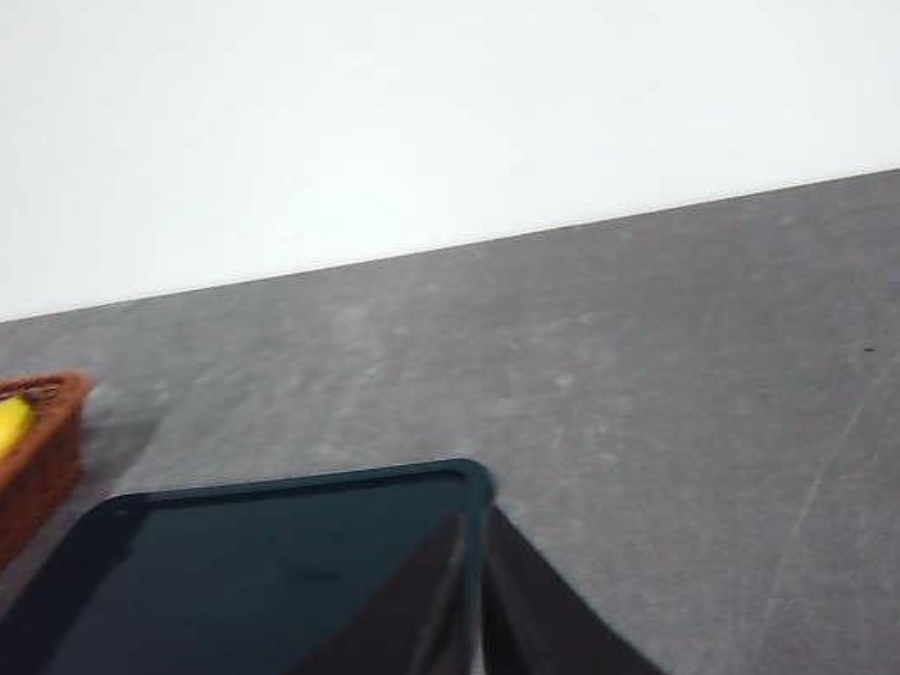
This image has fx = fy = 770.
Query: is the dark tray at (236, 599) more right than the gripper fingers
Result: no
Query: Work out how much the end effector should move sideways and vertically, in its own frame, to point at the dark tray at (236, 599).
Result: You'd move 12.2 cm left and 19.5 cm down.
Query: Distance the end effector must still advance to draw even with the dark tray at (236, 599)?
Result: Still 22.5 cm.
